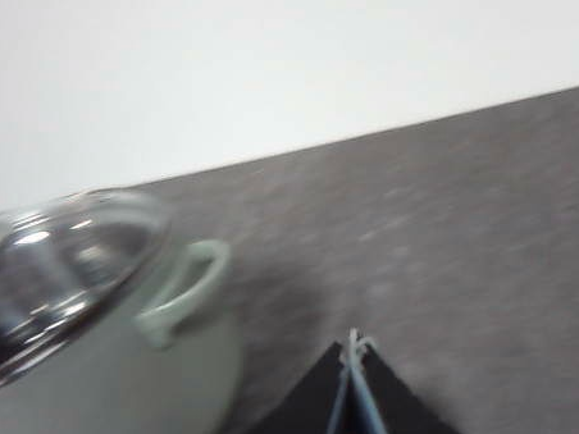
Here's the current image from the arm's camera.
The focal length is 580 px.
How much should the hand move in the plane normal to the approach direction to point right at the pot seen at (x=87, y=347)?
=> You'd move 0.134 meters left and 0.082 meters down.
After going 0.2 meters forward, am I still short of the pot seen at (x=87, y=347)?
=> no
